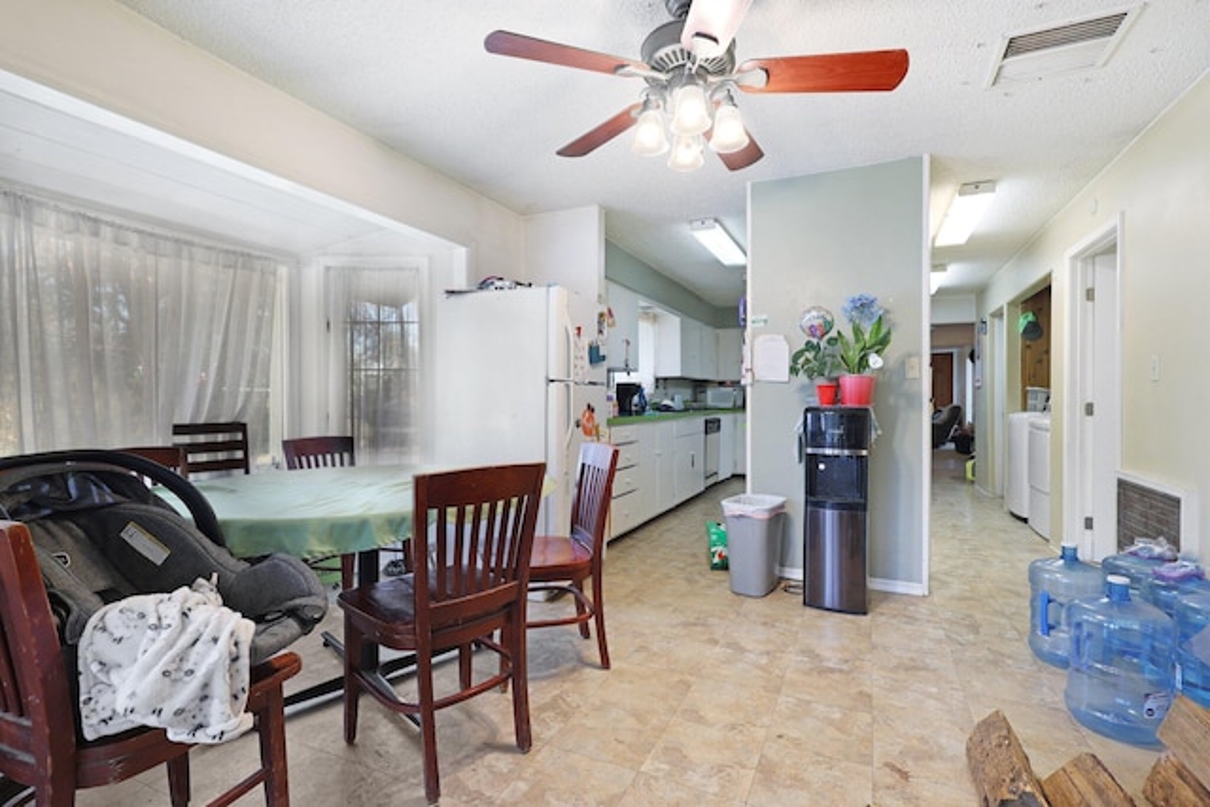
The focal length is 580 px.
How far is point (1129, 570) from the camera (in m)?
2.350
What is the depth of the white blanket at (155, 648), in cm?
95.8
